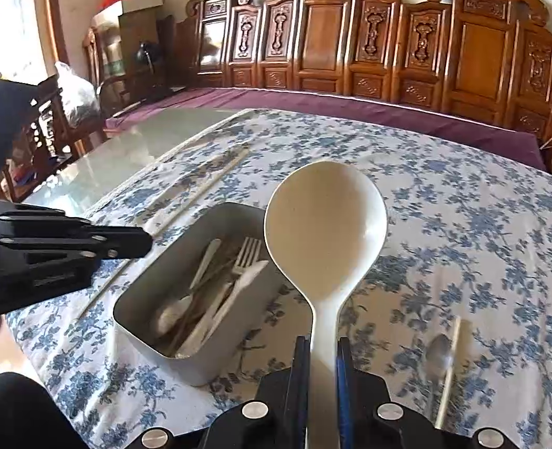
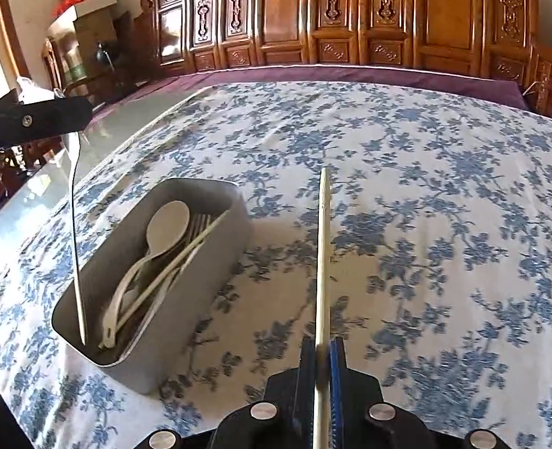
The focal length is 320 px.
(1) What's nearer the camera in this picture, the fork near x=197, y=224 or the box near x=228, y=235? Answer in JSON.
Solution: {"value": "box"}
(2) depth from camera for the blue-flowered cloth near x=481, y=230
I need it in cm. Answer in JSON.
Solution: {"value_cm": 28.3}
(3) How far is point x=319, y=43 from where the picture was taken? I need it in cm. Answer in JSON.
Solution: {"value_cm": 124.0}
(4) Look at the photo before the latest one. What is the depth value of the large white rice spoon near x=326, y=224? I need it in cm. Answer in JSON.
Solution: {"value_cm": 14.8}
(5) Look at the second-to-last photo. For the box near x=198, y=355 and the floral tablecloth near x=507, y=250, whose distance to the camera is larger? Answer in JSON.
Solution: {"value": "floral tablecloth"}
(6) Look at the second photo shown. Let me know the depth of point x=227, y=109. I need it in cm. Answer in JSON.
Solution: {"value_cm": 65.5}
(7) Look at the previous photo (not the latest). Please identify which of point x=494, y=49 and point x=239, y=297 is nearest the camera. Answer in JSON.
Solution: {"value": "point x=239, y=297"}
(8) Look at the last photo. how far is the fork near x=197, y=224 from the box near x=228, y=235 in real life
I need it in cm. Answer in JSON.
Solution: {"value_cm": 7.2}
